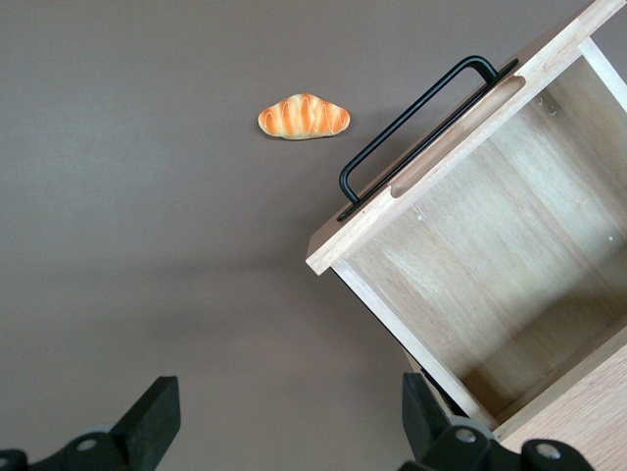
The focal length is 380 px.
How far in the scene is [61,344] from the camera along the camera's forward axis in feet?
2.066

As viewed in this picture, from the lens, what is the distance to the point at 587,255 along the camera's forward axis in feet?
1.318

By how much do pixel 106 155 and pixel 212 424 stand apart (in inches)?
18.77

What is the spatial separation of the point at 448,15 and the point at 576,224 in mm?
364

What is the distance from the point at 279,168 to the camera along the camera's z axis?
1.934 feet

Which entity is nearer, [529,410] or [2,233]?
[529,410]

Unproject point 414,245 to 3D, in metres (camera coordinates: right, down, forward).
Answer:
(0.103, 0.005, 0.400)

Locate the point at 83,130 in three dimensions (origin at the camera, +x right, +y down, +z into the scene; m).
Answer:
(-0.357, -0.171, 0.579)

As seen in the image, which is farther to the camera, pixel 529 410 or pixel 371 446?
pixel 371 446

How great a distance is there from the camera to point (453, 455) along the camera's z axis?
9.5 cm

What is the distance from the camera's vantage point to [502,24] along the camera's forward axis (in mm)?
562

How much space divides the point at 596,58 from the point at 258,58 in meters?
0.425

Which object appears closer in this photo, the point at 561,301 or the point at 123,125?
the point at 561,301

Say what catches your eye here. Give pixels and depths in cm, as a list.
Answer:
- roll (304,118): 54.7 cm
- handle (408,115): 32.5 cm

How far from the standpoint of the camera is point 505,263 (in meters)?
0.404

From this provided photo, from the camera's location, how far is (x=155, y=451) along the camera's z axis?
12.6 centimetres

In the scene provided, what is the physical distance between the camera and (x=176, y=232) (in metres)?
0.603

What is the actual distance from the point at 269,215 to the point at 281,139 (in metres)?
0.118
